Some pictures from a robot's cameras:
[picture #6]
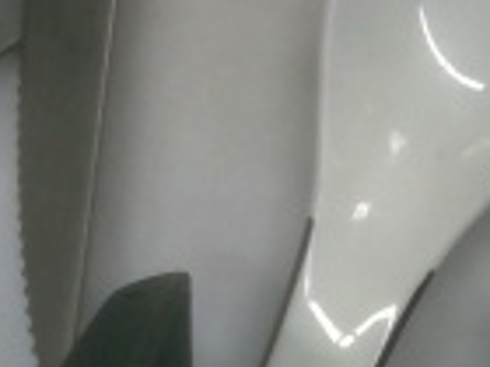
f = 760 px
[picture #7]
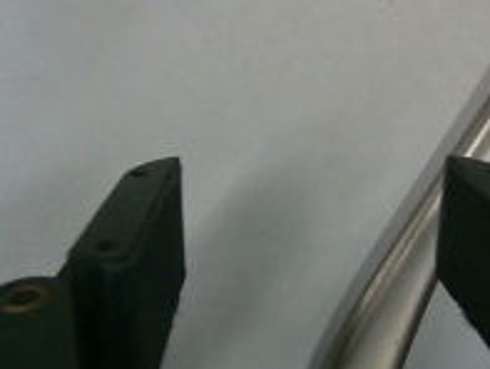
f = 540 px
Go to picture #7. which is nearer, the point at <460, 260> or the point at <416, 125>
The point at <460, 260> is closer to the camera.

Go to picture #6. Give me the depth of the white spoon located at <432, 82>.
About 11.0 centimetres.

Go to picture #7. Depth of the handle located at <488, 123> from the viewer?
The handle located at <488, 123> sits about 14.0 centimetres away.

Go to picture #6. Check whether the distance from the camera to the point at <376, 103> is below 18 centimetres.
yes

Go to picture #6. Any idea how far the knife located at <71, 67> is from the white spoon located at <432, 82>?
I get 5.4 centimetres.

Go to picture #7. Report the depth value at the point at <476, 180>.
That's 8.9 centimetres.

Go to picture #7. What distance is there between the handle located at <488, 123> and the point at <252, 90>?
Around 6.3 centimetres.

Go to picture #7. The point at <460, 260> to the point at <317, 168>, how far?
They're about 5.3 centimetres apart.

